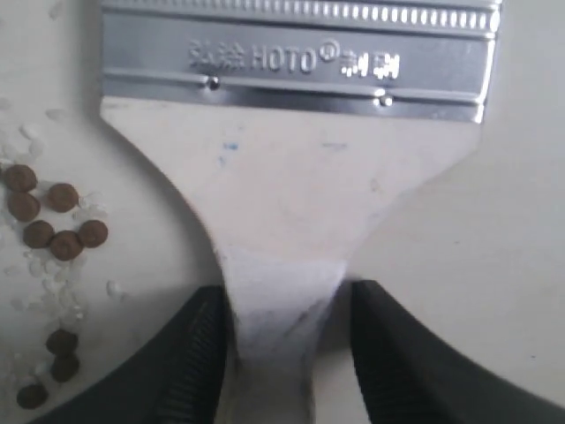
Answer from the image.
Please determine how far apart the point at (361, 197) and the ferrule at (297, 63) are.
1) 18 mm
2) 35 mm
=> 2
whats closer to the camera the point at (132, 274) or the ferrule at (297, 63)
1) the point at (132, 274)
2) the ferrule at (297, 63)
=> 2
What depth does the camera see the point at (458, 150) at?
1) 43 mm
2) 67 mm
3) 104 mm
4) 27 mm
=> 3
